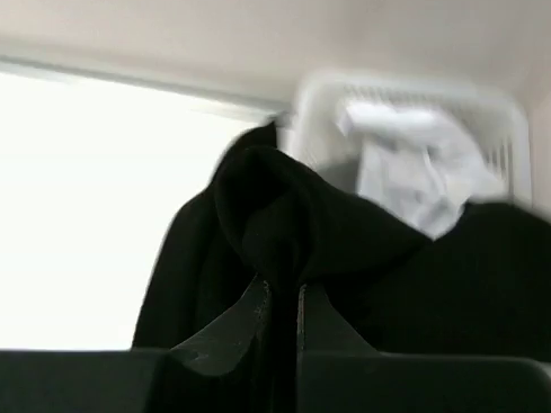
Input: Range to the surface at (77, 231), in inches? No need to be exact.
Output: 23 in.
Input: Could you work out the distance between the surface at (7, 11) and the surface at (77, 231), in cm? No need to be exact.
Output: About 28 cm apart.
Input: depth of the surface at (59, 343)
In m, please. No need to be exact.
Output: It's about 0.53 m away.
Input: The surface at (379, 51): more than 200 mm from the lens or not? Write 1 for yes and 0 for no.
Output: 1
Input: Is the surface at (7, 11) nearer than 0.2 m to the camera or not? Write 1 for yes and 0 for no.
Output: 0
